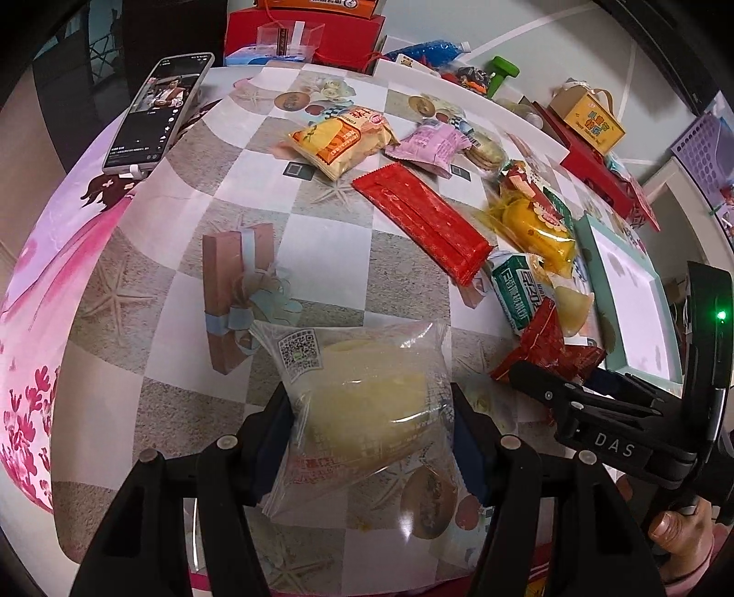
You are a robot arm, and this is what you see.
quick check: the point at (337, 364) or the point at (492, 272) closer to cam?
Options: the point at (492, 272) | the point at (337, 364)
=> the point at (337, 364)
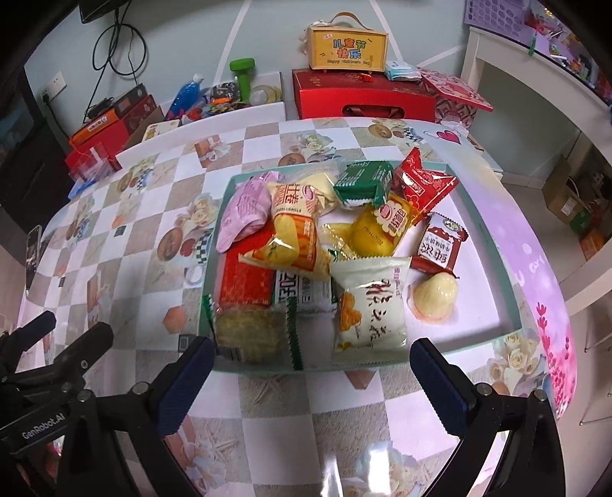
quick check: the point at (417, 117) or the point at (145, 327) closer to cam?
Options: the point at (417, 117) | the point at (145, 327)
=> the point at (145, 327)
